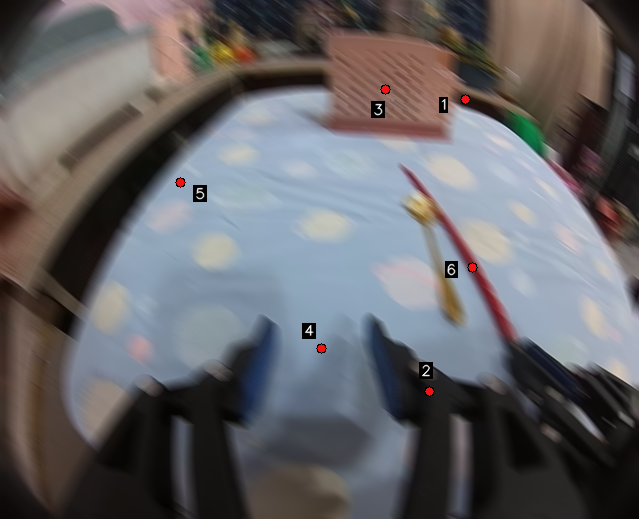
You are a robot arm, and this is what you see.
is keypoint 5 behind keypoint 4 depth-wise Yep.
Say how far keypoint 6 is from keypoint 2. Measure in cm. 13.5
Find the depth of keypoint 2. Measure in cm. 6.4
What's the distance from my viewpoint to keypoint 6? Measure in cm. 16.4
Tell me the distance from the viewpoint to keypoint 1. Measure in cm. 65.9
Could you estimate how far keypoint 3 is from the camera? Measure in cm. 25.3
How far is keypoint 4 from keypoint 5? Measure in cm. 24.1
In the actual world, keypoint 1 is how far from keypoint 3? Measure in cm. 72.6
